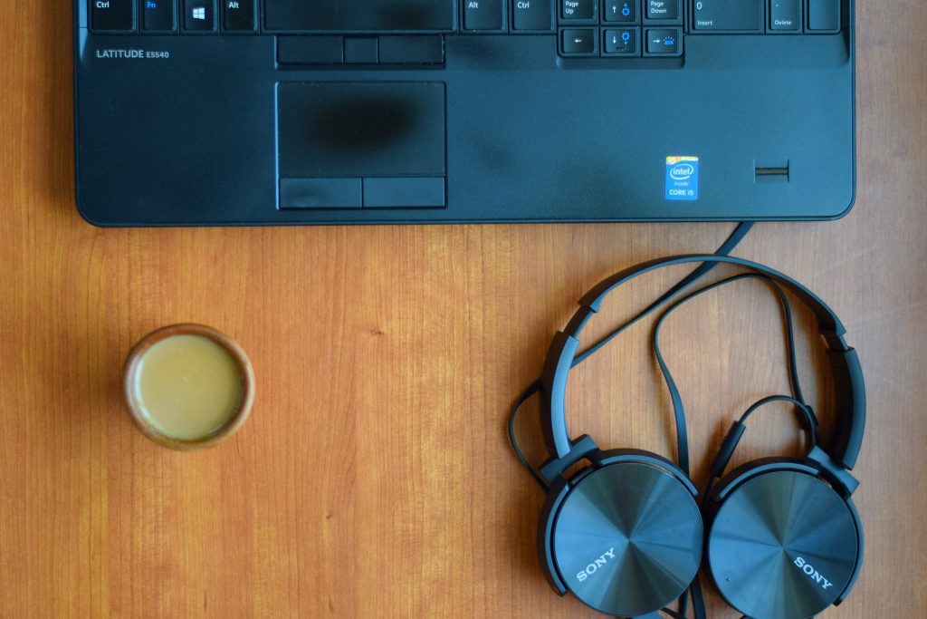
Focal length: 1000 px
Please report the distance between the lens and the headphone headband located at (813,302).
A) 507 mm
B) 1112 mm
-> A
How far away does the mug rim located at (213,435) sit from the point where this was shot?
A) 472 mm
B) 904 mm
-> A
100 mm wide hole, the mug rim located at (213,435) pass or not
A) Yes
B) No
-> A
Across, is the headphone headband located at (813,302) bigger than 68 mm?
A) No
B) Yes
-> B
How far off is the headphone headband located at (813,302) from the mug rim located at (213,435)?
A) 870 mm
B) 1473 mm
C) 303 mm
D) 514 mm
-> C
